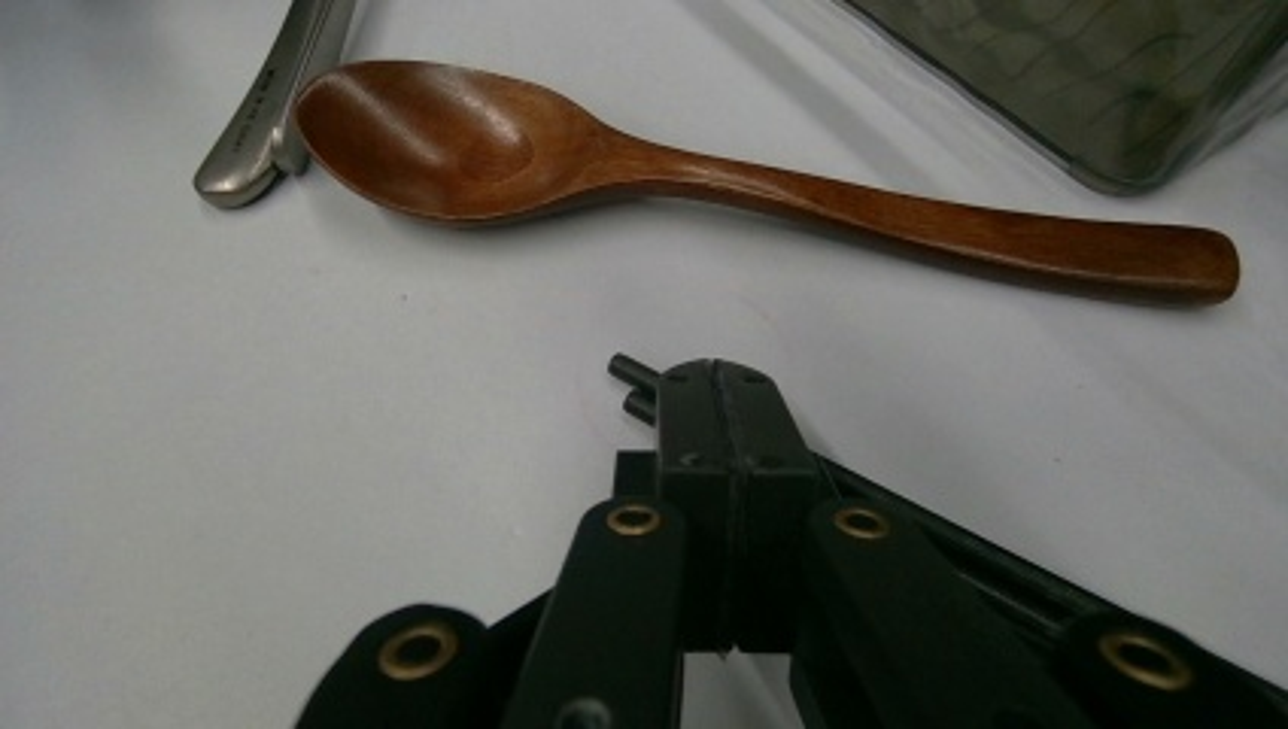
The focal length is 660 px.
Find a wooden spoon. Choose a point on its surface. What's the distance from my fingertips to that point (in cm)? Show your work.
Where the fingertips would meet: at (695, 415), depth ≈ 11.2 cm
Wooden spoon: at (639, 162), depth ≈ 12.9 cm
Ahead = object depth - fingertip depth = 12.9 - 11.2 = 1.7 cm
Right of the fingertips ≈ -0.9 cm
Down from the fingertips ≈ -4.8 cm
Total distance = √(ahead² + right² + down²) = √(1.7² + (-0.9)² + (-4.8)²) = 5.2 cm
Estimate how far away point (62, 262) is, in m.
0.148
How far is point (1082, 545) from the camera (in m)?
0.099
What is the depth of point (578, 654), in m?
0.052
